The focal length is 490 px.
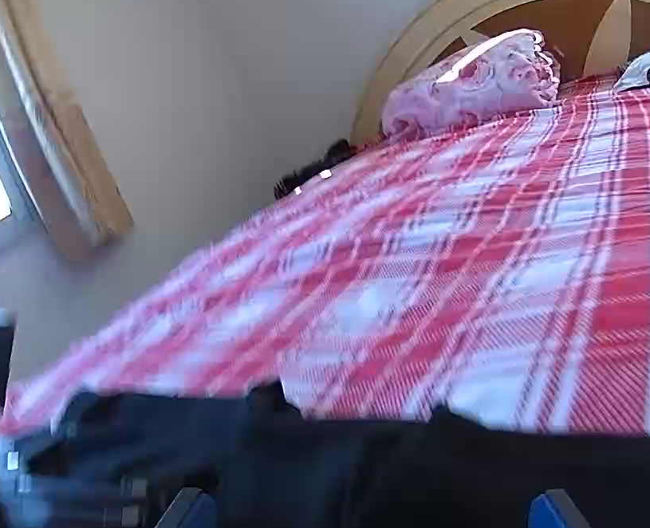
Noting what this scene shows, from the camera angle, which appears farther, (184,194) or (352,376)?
(184,194)

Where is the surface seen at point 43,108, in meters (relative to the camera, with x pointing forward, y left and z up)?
(1.264, 0.849, 0.512)

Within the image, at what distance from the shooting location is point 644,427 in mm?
145

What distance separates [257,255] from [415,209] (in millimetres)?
257

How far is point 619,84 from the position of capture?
1.144 meters

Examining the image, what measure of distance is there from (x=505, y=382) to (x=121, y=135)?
5.670ft

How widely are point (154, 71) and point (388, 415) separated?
1.903 metres

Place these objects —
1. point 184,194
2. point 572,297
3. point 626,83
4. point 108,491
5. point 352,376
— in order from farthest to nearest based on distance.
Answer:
point 184,194
point 626,83
point 352,376
point 572,297
point 108,491

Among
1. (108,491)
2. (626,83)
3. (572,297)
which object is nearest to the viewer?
(108,491)

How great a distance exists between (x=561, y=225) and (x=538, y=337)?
0.215 m

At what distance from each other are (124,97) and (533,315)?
177.4 centimetres

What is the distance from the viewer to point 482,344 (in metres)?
0.259

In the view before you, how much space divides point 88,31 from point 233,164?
845 millimetres

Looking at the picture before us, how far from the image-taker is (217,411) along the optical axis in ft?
1.006

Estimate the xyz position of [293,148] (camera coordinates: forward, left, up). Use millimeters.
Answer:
(2197, 145, 529)

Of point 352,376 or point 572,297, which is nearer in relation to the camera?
point 572,297

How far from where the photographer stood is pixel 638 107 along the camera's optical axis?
840mm

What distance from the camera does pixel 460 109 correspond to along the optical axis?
4.189ft

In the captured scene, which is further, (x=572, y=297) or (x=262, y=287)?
(x=262, y=287)

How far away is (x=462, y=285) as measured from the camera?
1.215ft

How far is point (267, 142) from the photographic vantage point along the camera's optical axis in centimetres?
221.9

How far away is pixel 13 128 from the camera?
1229 mm

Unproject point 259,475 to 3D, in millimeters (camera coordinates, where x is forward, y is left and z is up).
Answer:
(227, 34, -104)
